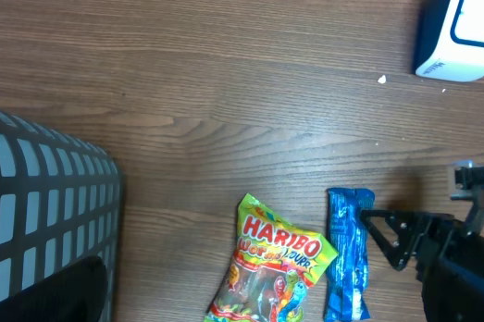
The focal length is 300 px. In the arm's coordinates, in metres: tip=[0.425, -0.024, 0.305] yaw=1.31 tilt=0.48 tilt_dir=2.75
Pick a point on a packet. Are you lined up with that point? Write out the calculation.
Packet: pixel (284, 254)
Spot straight below the gripper: (244, 197)
Gap right in the image ≈ 0.050 m
Gap up in the image ≈ -0.070 m
Image right, in the arm's axes = (cos(yaw), sin(yaw)) = (cos(1.31), sin(1.31)) = (0.258, 0.966)
Image up, in the arm's axes = (-sin(yaw), cos(yaw)) = (-0.966, 0.258)
Move = gap right × image right + gap up × image up = 0.050 × (0.258, 0.966) + (-0.070) × (-0.966, 0.258) = (0.081, 0.030) m
Target = tip + move = (0.425, -0.024) + (0.081, 0.030) = (0.506, 0.006) m
Distance to move = √(0.081² + 0.030²) = 0.086 m
Lined up (within 0.02 m)? 0.086 ≥ 0.02, so no
